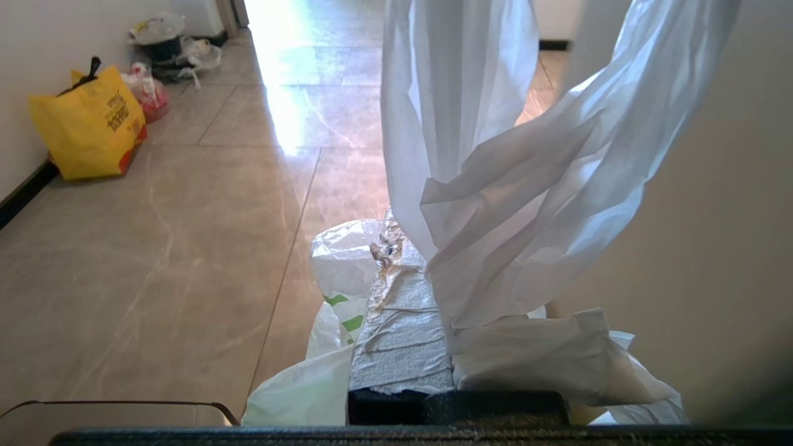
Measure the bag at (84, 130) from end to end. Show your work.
True size ≈ 28.1 cm
Opposite edges: (49, 152), (135, 99)
Apparent size = sqrt((135 - 49)^2 + (152 - 99)^2) = 101 px
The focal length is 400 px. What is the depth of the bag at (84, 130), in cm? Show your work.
Depth = focal length * true size / apparent size = 400 * 28.1 / 101 = 111.3 cm
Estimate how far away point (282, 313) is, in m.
0.875
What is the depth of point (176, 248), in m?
1.005
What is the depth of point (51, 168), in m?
1.194
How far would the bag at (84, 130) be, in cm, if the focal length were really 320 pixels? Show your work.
Depth = focal length * true size / apparent size = 320 * 28.1 / 101 = 89.0 cm
